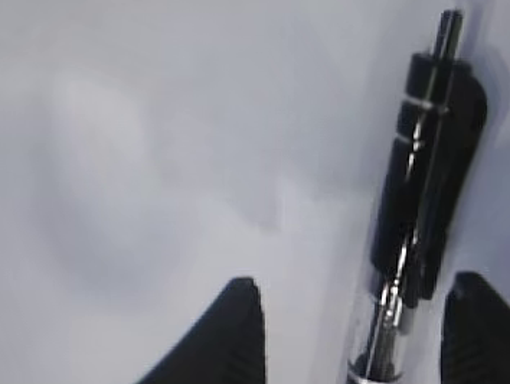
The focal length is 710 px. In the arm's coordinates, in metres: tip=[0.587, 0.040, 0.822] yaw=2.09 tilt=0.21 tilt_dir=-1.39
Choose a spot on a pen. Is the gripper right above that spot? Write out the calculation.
Pen: at (417, 234)
Spot straight below the gripper: (364, 241)
Error right in the picture ≈ 0.010 m
Error up in the picture ≈ 0.002 m
Picture right, in the arm's axes = (cos(yaw), sin(yaw)) = (cos(2.09), sin(2.09)) = (-0.496, 0.868)
Picture up, in the arm's axes = (-sin(yaw), cos(yaw)) = (-0.868, -0.496)
Move = error right · picture right + error up · picture up = 0.010 · (-0.496, 0.868) + 0.002 · (-0.868, -0.496) = (-0.007, 0.008) m
New position = tip + move = (0.587, 0.040) + (-0.007, 0.008) = (0.580, 0.048) m
Distance to move = √((-0.007)² + 0.008²) = 0.011 m
Lined up (within 0.02 m)? 0.011 < 0.02, so yes
